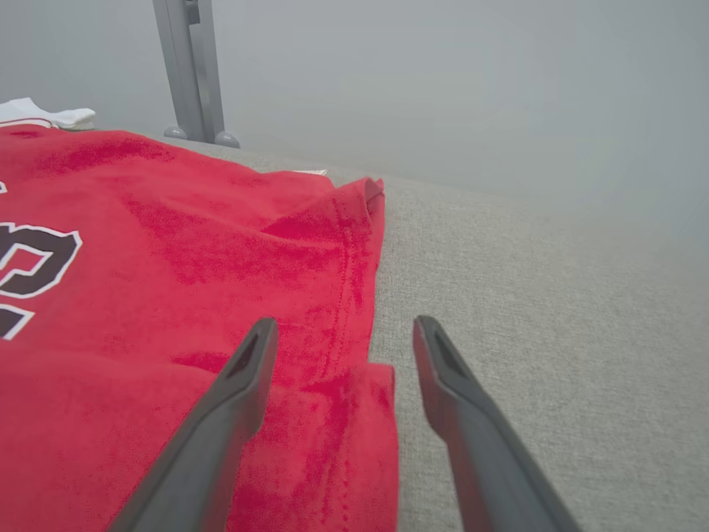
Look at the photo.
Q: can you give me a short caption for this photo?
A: an open gripper reaching towards red fabric spread on a grey surface.
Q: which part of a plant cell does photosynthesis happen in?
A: the chloroplasts
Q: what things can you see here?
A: red fabric, white cloth, grey surface, metal post, grey wall, gripper fingers
Q: what is distance of the point at pixel [162, 222] to the camera
Don't use digits.
A: eighteen centimetres
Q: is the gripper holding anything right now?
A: it doesn't look like it, the fingers are open.
